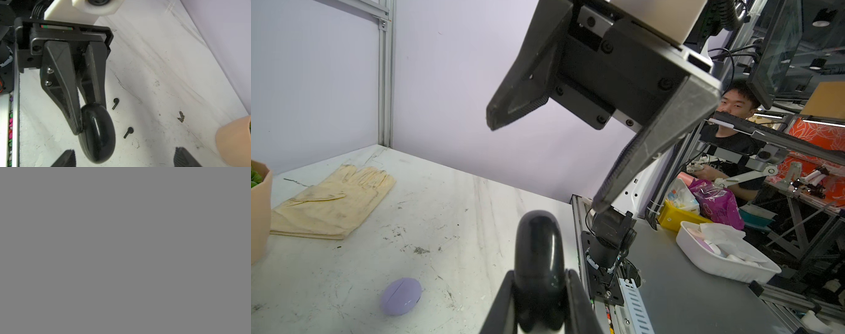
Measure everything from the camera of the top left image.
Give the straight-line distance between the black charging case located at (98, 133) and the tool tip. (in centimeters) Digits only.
3.0
